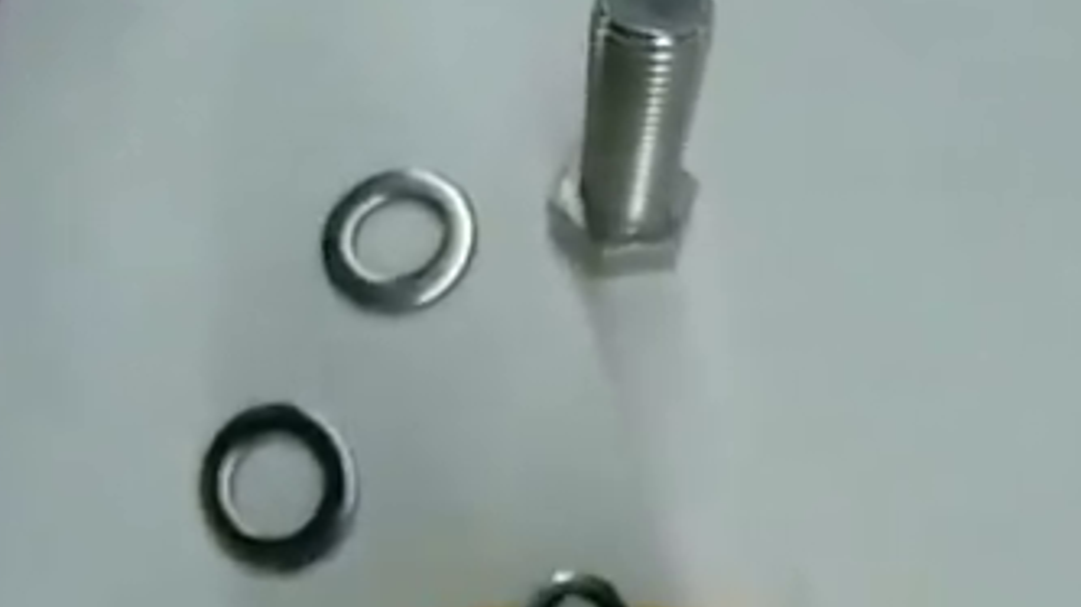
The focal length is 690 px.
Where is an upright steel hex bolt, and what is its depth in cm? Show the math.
Pixel: (631, 124)
Opposite edges: (586, 102), (692, 117)
Size in pixels = √((692 − 586)² + (117 − 102)²) = 107 px
Physical size ≈ 1.8 cm
Distance from the camera = focal length × physical size ÷ size in pixels = 690 × 1.8 ÷ 107 = 11.6 cm
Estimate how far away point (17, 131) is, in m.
0.176
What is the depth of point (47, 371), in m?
0.143
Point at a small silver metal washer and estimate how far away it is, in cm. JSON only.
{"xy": [579, 595], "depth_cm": 12.5}
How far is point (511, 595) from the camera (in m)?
0.125
